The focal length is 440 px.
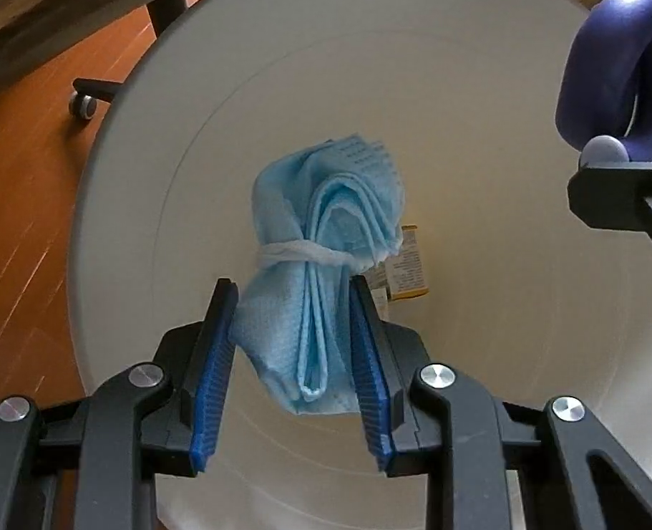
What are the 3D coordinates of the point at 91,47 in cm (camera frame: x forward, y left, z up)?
(88.8, 58.4, 52.6)

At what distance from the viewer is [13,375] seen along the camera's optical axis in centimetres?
76.9

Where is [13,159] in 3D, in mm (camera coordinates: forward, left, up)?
(814, 724, 217)

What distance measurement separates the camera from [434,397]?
0.074 m

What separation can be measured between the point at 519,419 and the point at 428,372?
21 mm

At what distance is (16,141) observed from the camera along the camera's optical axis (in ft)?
2.691

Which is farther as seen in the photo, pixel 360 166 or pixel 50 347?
pixel 50 347

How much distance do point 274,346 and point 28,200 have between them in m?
0.979

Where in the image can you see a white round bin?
(507, 80)

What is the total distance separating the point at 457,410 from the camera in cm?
6.9

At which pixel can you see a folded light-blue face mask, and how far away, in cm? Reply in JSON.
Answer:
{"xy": [328, 216], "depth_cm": 10.0}

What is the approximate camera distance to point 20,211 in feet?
2.641

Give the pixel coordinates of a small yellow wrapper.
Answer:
[408, 271]

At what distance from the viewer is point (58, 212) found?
32.61 inches

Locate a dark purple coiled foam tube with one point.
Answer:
(621, 66)

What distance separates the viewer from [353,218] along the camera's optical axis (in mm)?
102

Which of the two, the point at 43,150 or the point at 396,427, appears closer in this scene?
the point at 396,427

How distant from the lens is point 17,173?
2.667 feet

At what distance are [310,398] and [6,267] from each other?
977mm

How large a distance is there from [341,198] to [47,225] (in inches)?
36.98

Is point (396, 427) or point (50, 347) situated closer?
point (396, 427)
